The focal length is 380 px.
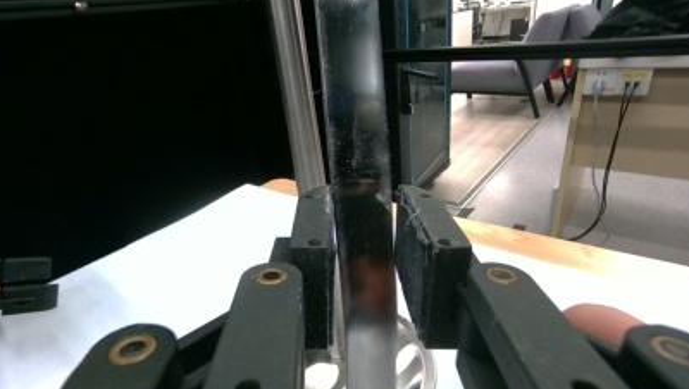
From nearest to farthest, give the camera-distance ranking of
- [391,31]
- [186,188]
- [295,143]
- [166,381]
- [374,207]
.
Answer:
1. [166,381]
2. [374,207]
3. [295,143]
4. [186,188]
5. [391,31]

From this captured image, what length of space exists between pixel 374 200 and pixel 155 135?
1202 millimetres

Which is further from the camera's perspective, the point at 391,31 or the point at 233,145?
the point at 391,31

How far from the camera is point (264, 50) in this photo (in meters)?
1.395

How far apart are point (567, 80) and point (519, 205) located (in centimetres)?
285.2

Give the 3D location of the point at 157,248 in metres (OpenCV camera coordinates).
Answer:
(-0.263, 0.077, 0.519)

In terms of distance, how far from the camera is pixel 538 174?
2339mm

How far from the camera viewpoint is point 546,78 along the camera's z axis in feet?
11.925

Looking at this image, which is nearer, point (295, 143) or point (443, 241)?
point (443, 241)

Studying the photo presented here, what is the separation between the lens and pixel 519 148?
276.5 centimetres

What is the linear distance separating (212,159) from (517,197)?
1.652 meters

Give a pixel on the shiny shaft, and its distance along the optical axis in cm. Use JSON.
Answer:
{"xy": [357, 207], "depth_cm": 9.6}

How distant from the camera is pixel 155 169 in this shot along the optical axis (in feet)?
3.762

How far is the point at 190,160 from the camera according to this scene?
1243 millimetres

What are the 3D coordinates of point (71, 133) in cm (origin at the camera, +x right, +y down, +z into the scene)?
(-70.6, -15.8, 94.5)

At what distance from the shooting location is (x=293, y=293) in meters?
0.065

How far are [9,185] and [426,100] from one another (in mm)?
1797

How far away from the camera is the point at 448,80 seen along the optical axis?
2.226 metres
